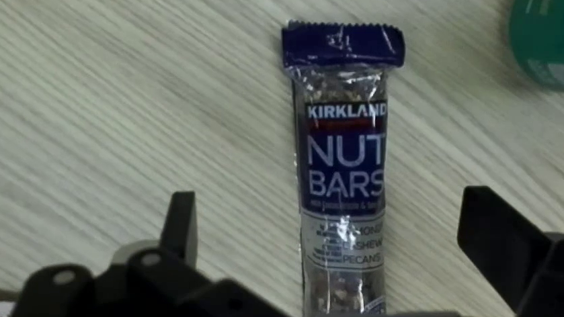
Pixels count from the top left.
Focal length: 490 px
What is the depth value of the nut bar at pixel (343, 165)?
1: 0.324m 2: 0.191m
2
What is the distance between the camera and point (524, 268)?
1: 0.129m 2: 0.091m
1
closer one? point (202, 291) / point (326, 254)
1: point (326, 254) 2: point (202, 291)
2
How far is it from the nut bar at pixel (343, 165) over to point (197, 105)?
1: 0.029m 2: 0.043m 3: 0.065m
3
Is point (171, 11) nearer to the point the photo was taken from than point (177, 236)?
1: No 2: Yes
1
